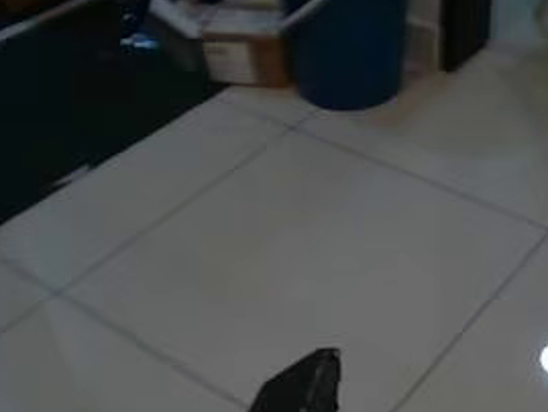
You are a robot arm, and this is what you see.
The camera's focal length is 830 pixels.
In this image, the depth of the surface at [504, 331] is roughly 1.15 m.
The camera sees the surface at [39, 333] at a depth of 1.26 m.
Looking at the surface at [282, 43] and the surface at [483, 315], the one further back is the surface at [282, 43].
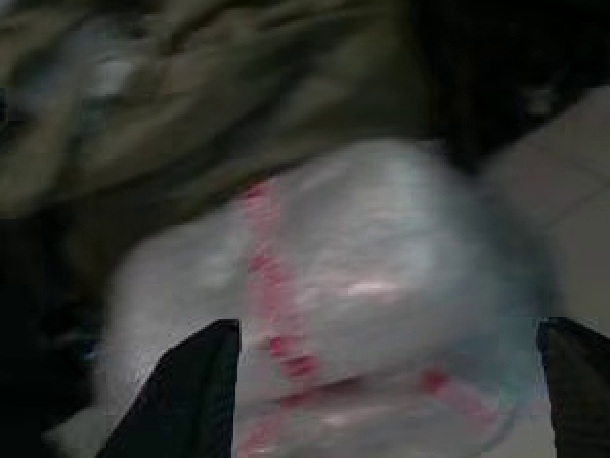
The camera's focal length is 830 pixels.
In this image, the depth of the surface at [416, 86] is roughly 1.06 m.
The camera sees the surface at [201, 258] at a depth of 0.92 m.
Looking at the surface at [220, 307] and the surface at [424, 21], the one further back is the surface at [424, 21].
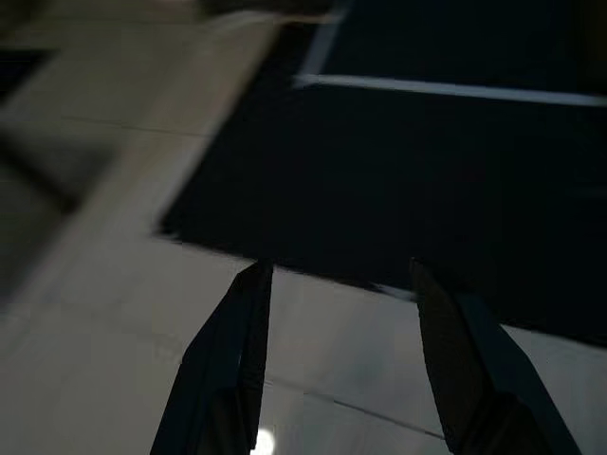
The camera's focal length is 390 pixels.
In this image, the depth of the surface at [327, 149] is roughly 0.91 m.
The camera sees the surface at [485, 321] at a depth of 0.08 m.
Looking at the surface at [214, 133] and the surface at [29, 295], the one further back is the surface at [214, 133].
